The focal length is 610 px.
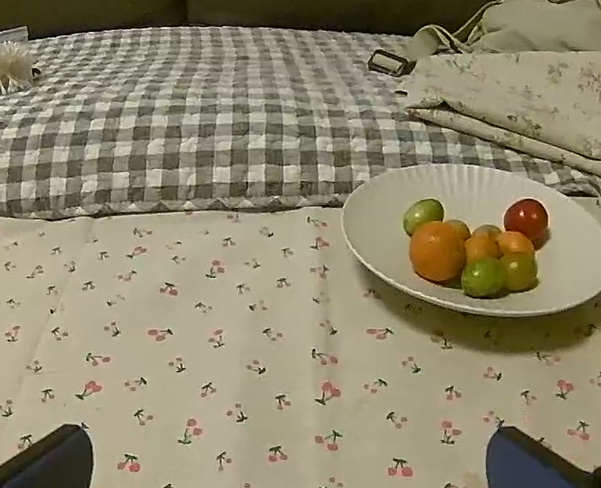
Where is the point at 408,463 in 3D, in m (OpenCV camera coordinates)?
(0.059, 0.119, 0.313)

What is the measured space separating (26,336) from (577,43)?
71.9 cm

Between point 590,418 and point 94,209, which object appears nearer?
point 590,418

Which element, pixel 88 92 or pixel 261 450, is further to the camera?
pixel 88 92

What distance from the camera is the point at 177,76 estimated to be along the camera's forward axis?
67.6cm

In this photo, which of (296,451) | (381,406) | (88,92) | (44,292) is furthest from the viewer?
(88,92)

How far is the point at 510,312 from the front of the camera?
0.357 meters

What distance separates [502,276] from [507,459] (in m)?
0.297

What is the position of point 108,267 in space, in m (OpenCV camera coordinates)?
(-0.155, 0.018, 0.473)

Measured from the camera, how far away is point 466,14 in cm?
91.6

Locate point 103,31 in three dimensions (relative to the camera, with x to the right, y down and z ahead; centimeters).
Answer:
(-31.7, -35.2, 91.5)

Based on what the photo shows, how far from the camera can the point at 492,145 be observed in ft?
1.859

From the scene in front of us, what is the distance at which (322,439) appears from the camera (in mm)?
329

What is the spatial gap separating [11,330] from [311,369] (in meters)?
0.221

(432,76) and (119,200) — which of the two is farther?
(432,76)

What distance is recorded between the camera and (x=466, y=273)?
405 mm

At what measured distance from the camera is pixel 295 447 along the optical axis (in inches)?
12.75

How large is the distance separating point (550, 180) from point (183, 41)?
570 mm

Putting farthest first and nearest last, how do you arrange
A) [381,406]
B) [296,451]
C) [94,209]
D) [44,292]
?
[94,209] > [44,292] > [381,406] > [296,451]

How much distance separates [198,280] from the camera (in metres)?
0.455

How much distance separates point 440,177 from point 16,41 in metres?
0.531

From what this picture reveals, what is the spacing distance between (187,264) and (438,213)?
0.662ft

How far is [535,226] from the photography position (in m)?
0.457
